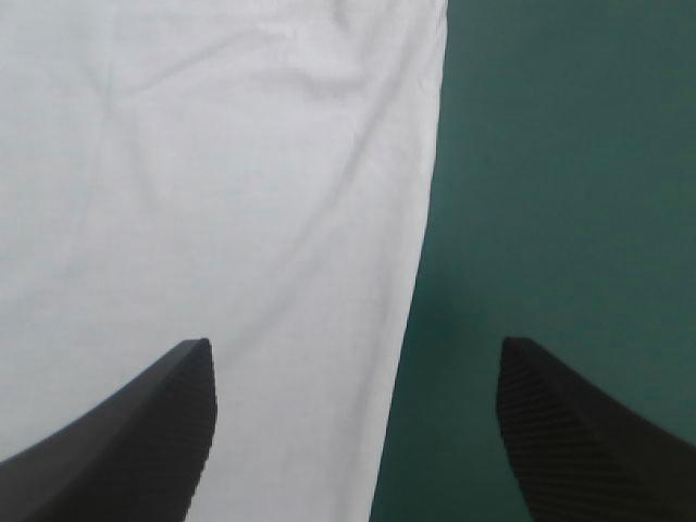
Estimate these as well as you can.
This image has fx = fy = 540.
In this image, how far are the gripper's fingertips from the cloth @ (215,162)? 6.1 inches.
